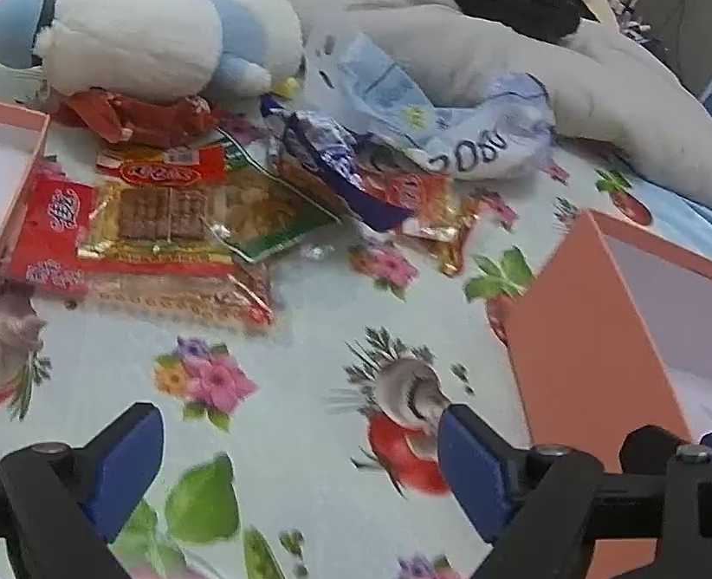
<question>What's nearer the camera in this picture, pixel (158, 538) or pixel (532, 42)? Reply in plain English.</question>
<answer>Pixel (158, 538) sits closer.</answer>
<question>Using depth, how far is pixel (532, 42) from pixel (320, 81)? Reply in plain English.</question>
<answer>Best guess: 0.391 m.</answer>
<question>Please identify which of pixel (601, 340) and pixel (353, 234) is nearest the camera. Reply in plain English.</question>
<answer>The nearer one is pixel (601, 340).</answer>
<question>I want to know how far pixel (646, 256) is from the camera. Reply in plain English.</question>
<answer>Roughly 0.465 m.</answer>
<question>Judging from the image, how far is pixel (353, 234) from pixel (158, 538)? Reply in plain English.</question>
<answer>0.284 m or so.</answer>
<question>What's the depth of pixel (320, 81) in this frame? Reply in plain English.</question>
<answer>Its depth is about 0.537 m.</answer>
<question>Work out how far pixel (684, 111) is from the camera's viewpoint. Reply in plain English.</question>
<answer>Depth: 0.968 m.</answer>
